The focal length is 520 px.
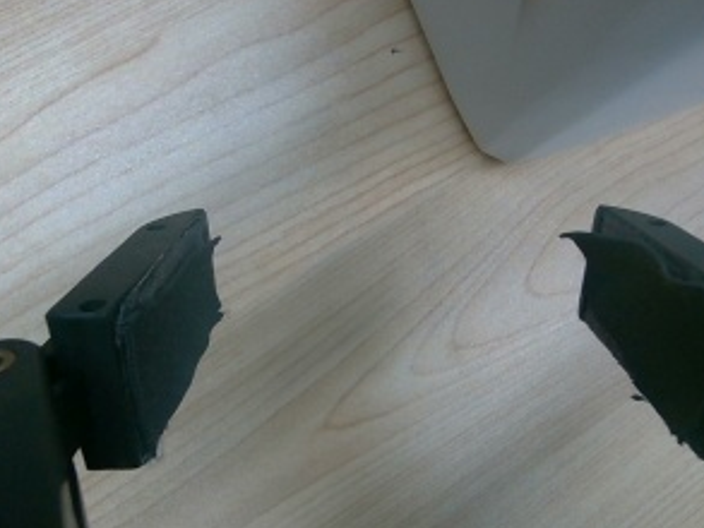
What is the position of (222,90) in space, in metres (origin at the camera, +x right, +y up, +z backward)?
(-0.041, 0.055, -0.165)

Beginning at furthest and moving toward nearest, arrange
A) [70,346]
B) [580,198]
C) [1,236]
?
[580,198] > [1,236] > [70,346]

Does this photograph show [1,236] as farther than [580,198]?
No

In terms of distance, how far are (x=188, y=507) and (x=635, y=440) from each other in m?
0.141

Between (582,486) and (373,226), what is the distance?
0.106m

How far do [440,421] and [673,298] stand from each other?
0.314 ft

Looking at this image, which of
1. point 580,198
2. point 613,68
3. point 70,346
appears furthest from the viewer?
point 580,198

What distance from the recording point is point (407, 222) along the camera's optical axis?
0.548ft

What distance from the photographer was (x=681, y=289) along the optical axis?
7.8 centimetres

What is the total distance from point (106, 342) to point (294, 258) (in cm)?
9.2

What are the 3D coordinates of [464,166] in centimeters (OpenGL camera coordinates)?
(3.7, 3.2, -17.1)

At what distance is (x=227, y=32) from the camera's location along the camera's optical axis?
166 millimetres

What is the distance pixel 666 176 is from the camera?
0.178 m

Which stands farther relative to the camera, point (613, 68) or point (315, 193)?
point (315, 193)

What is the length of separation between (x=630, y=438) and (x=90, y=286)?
6.55 inches

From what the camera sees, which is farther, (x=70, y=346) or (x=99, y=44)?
(x=99, y=44)

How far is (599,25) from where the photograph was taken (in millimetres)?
94

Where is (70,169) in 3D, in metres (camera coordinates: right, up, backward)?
(-0.084, 0.029, -0.158)

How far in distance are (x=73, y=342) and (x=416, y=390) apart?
0.364ft

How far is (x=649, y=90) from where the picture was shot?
114 mm

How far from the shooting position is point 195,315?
0.099 meters

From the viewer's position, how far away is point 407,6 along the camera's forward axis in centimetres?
17.4

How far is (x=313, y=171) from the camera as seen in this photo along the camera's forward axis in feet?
0.542
